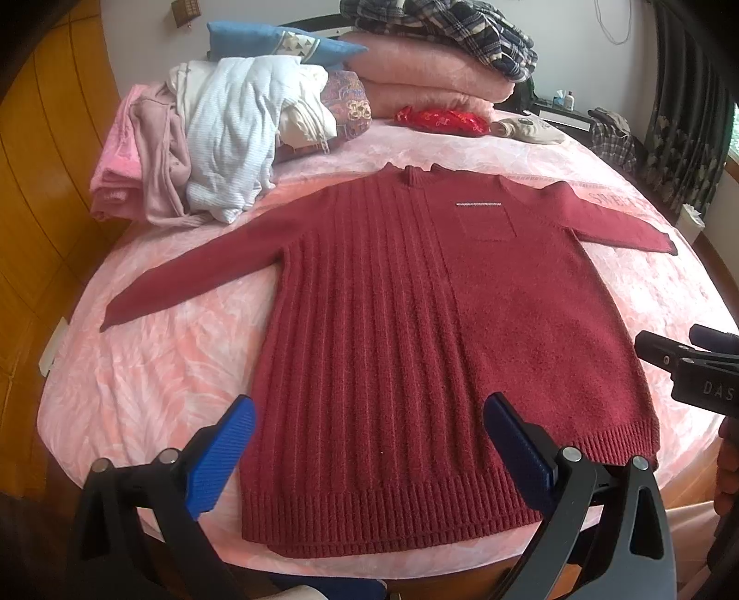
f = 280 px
Point (198,425) sits 10.4in from the camera.
In camera coordinates, point (549,188) has a depth of 17.6in.
The camera sees point (567,115) at a depth of 44.4in.
In this image, the depth of point (445,474) is roughly 8.3in.
